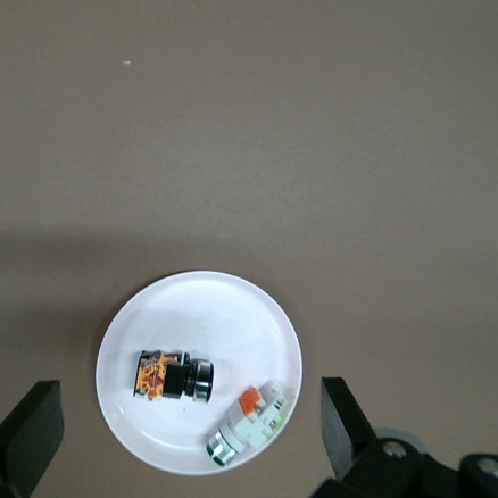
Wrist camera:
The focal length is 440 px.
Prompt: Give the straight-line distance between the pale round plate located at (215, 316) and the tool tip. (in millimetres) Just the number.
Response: 244

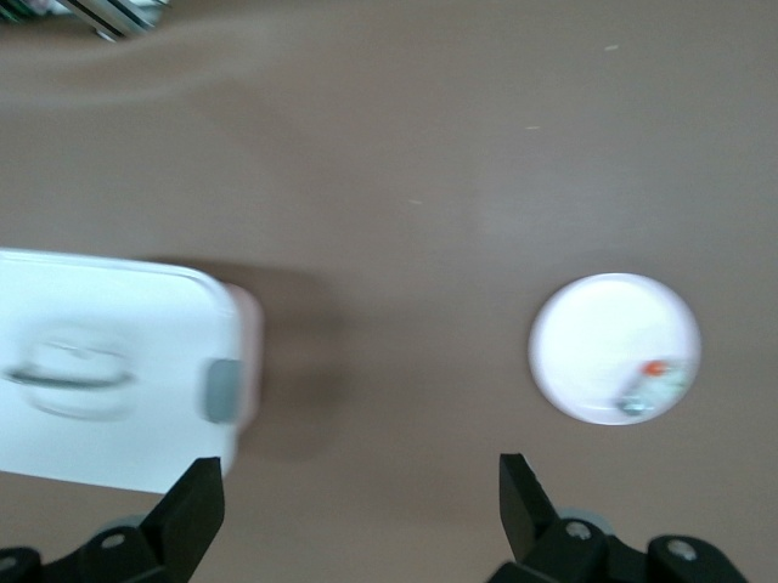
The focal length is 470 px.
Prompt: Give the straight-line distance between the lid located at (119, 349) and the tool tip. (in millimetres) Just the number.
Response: 416

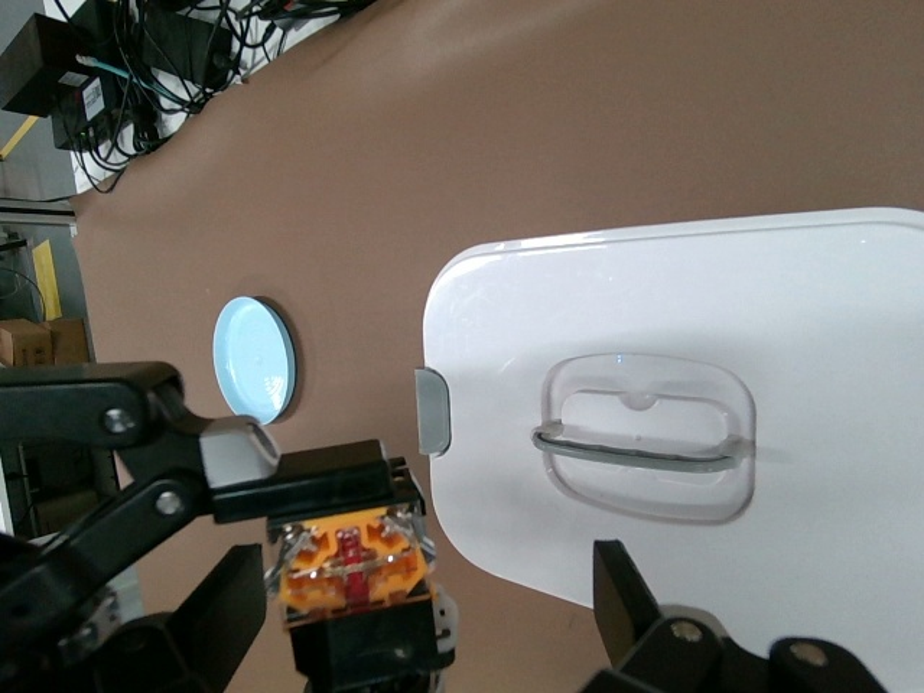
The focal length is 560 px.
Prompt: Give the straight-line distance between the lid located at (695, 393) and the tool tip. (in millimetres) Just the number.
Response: 201

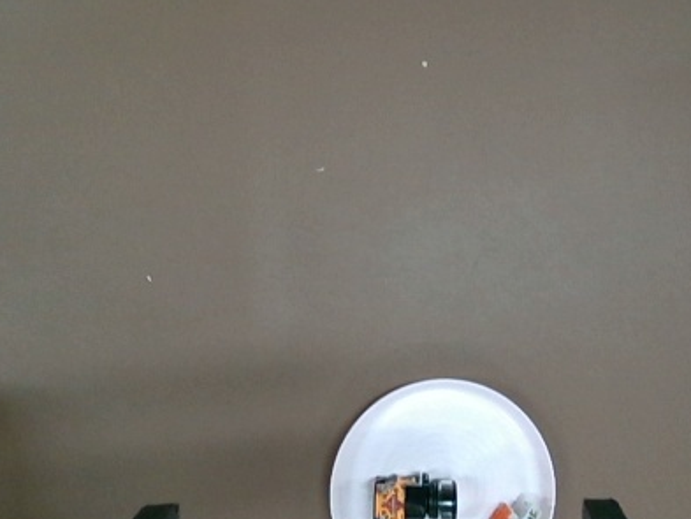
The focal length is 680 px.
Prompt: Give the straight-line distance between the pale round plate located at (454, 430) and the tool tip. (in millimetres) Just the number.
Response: 414

